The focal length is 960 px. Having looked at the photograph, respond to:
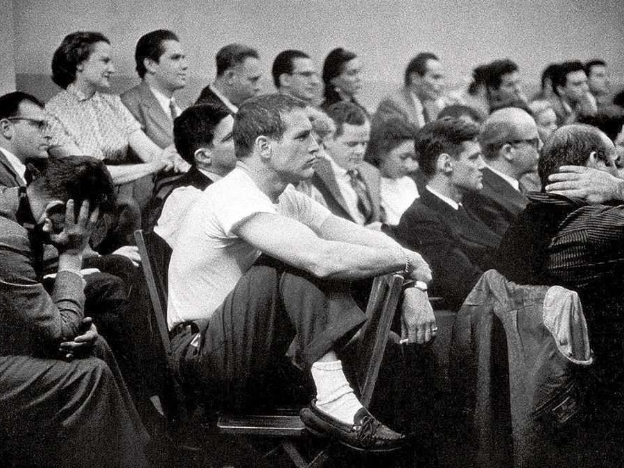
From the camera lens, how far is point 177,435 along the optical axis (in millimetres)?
2937

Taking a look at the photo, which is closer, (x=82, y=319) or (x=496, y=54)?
(x=82, y=319)

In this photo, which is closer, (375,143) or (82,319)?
(82,319)

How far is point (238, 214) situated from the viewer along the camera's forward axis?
8.69 feet

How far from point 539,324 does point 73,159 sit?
1.38m

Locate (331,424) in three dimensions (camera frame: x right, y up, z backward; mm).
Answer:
(52, -502, -2523)

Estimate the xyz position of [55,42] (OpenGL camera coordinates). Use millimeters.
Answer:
(-875, 652, -3296)

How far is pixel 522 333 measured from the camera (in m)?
2.70

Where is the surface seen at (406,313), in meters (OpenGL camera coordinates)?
(0.27, -0.23, -2.75)

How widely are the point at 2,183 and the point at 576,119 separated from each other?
3.25 m

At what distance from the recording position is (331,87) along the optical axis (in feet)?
17.0

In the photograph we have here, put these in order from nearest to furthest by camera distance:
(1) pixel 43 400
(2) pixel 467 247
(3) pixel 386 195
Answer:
(1) pixel 43 400
(2) pixel 467 247
(3) pixel 386 195

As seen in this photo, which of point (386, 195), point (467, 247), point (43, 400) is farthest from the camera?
point (386, 195)

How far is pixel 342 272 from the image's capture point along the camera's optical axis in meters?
2.53

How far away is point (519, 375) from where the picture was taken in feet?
8.81

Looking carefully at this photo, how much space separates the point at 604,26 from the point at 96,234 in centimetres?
284

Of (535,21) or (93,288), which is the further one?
(535,21)

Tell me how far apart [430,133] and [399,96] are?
1925 mm

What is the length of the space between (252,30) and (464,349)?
6.28 ft

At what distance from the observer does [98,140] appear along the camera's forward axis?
371 cm

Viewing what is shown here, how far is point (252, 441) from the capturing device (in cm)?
275

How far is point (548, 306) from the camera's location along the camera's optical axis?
2.69 metres

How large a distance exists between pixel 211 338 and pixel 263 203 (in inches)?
15.7
